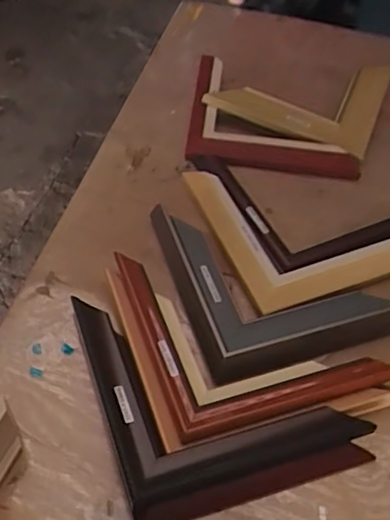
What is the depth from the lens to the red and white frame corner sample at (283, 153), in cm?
67.9
